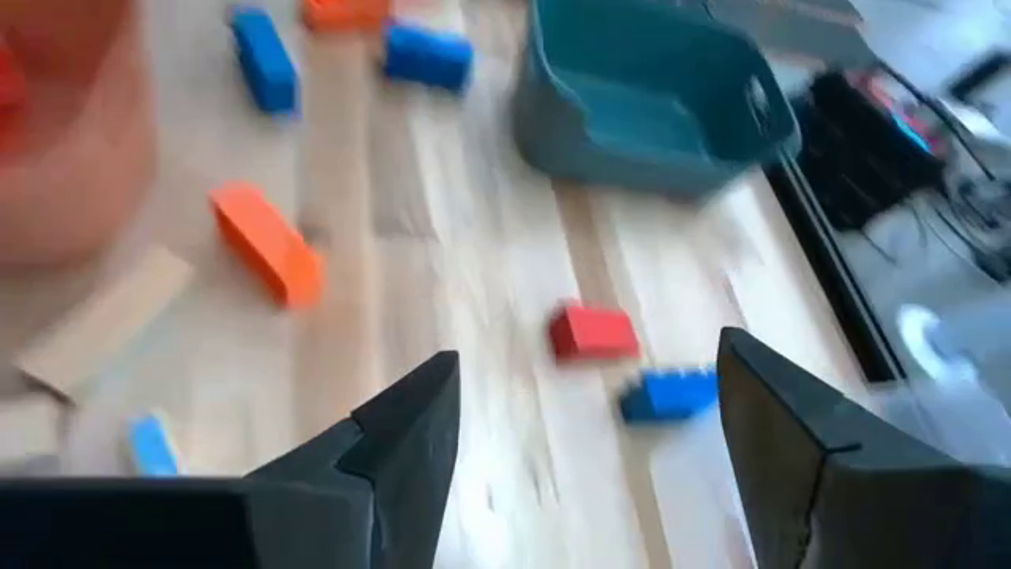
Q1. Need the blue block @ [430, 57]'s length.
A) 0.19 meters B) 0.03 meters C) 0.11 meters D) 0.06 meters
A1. D) 0.06 meters

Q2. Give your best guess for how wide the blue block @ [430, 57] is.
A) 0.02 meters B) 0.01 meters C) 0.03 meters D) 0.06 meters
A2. C) 0.03 meters

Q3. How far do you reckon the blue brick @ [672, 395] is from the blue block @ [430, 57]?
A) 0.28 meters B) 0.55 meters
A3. A) 0.28 meters

